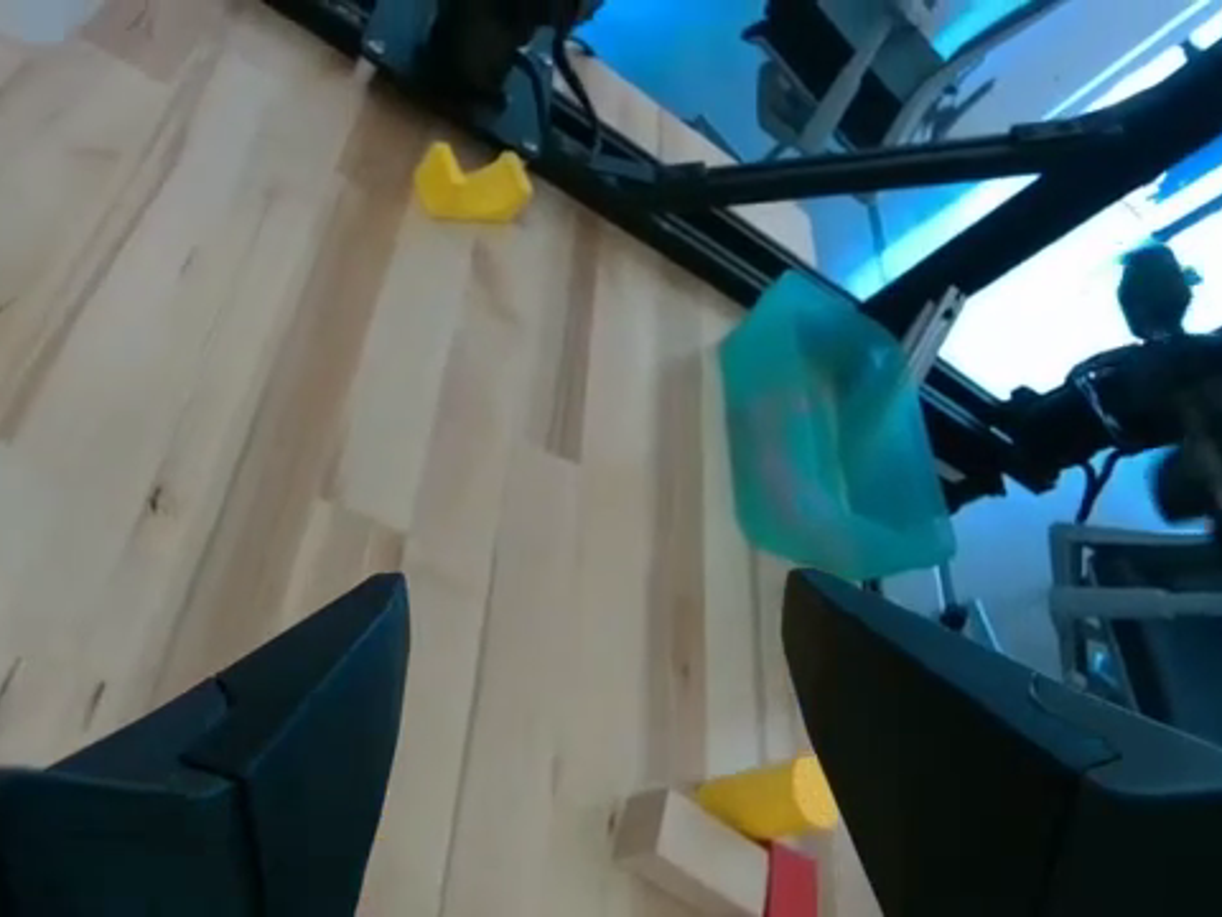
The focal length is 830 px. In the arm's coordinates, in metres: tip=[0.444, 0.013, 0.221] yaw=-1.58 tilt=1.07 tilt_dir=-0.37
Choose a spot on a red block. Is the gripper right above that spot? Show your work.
Red block: pixel (793, 867)
Spot straight below the gripper: (176, 861)
Gap right in the image ≈ 0.254 m
Gap up in the image ≈ 0.017 m
Image right, in the arm's axes = (cos(yaw), sin(yaw)) = (cos(-1.58), sin(-1.58)) = (-0.009, -1.000)
Image up, in the arm's axes = (-sin(yaw), cos(yaw)) = (1.000, -0.009)
Move = gap right × image right + gap up × image up = 0.254 × (-0.009, -1.000) + 0.017 × (1.000, -0.009) = (0.015, -0.254) m
Target = tip + move = (0.444, 0.013) + (0.015, -0.254) = (0.459, -0.241) m
Length of the move = √(0.015² + (-0.254)²) = 0.254 m
Lined up (within 0.02 m)? 0.254 ≥ 0.02, so no
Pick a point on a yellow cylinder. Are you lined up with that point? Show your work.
Yellow cylinder: pixel (775, 801)
Spot straight below the gripper: (176, 861)
Gap right in the image ≈ 0.229 m
Gap up in the image ≈ 0.038 m
Image right, in the arm's axes = (cos(yaw), sin(yaw)) = (cos(-1.58), sin(-1.58)) = (-0.009, -1.000)
Image up, in the arm's axes = (-sin(yaw), cos(yaw)) = (1.000, -0.009)
Move = gap right × image right + gap up × image up = 0.229 × (-0.009, -1.000) + 0.038 × (1.000, -0.009) = (0.036, -0.229) m
Target = tip + move = (0.444, 0.013) + (0.036, -0.229) = (0.480, -0.216) m
Length of the move = √(0.036² + (-0.229)²) = 0.232 m
Lined up (within 0.02 m)? 0.232 ≥ 0.02, so no
